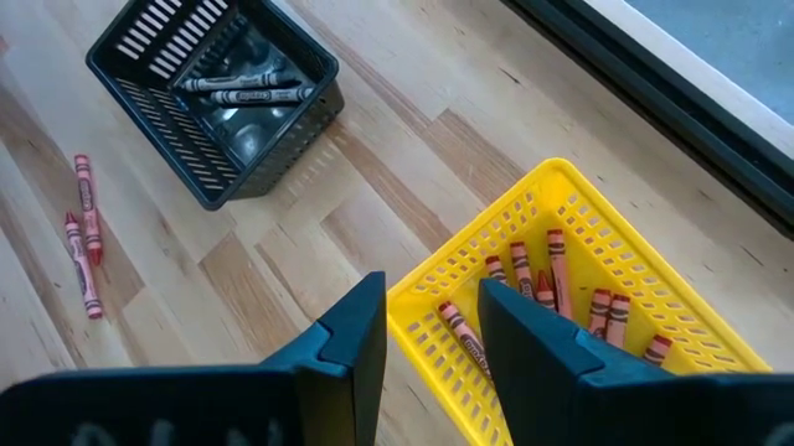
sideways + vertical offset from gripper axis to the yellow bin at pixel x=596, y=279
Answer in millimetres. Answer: Move 93 millimetres to the right and 50 millimetres down.
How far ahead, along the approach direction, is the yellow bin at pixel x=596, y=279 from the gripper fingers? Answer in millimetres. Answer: The yellow bin at pixel x=596, y=279: 99 millimetres.
